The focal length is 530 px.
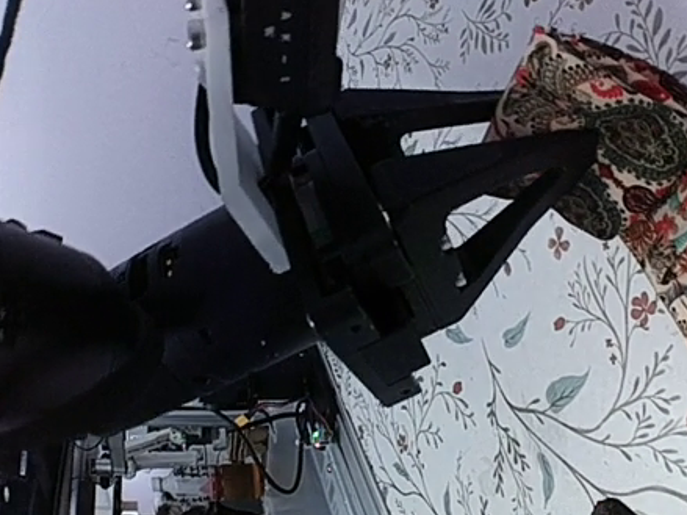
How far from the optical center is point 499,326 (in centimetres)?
26.7

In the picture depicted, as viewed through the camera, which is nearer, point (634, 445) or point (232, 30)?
point (232, 30)

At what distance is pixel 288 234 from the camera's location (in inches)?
5.85

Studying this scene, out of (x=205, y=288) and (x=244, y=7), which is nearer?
(x=244, y=7)

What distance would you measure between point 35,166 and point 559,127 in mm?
694

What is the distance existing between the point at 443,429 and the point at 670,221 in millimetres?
210

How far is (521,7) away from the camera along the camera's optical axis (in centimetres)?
25.4

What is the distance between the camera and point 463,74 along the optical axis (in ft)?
1.034

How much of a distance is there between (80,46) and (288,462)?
2.125ft

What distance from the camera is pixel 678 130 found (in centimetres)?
14.2

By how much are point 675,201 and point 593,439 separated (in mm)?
104

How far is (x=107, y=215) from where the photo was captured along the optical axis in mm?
700

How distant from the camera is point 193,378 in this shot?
175 mm

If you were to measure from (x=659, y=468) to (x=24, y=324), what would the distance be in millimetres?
203

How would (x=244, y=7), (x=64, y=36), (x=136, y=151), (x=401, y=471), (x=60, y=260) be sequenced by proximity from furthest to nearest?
(x=136, y=151)
(x=64, y=36)
(x=401, y=471)
(x=60, y=260)
(x=244, y=7)

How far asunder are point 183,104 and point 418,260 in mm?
592

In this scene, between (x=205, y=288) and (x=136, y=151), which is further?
(x=136, y=151)

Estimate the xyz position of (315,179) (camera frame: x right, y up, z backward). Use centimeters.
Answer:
(-0.8, 2.2, -15.1)

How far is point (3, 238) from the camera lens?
106 millimetres

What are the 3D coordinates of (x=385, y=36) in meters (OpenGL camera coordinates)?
(0.035, 0.199, -0.454)

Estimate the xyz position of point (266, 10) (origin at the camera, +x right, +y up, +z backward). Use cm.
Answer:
(-1.7, 5.2, -10.5)

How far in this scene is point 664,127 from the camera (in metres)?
0.143

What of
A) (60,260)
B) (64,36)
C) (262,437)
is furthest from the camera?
(262,437)
